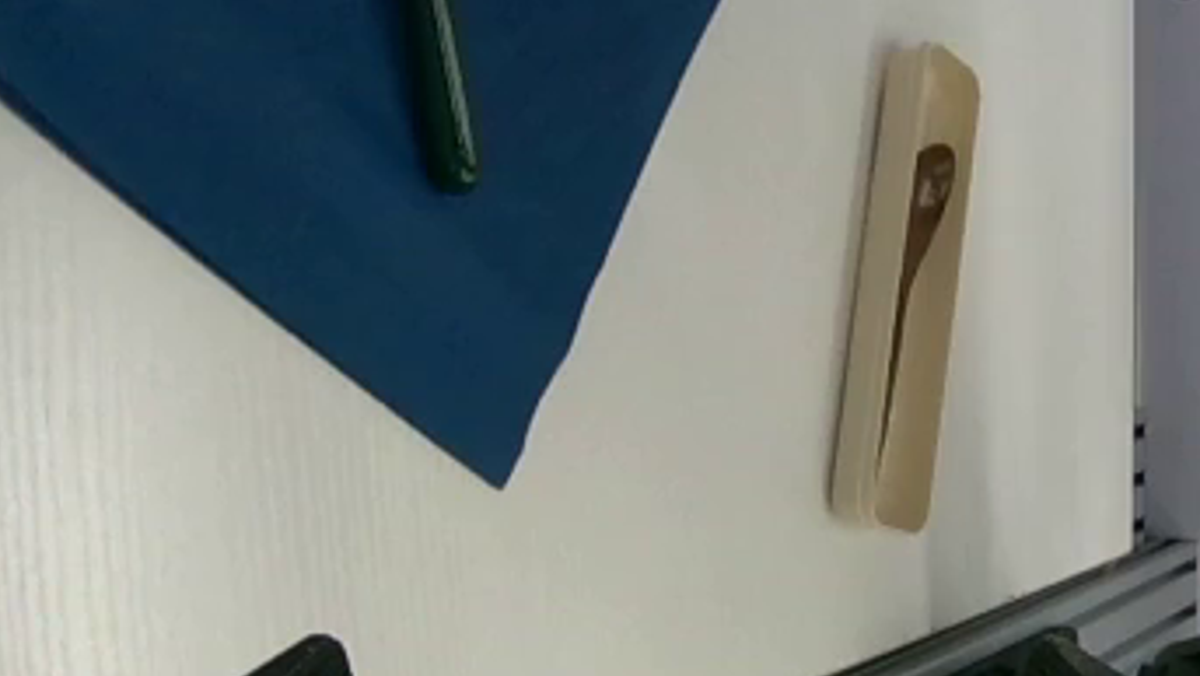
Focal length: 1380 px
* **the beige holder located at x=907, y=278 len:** 7.8 in.
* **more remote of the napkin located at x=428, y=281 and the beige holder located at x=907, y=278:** The beige holder.
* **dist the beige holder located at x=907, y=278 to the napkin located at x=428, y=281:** 9.8 in.
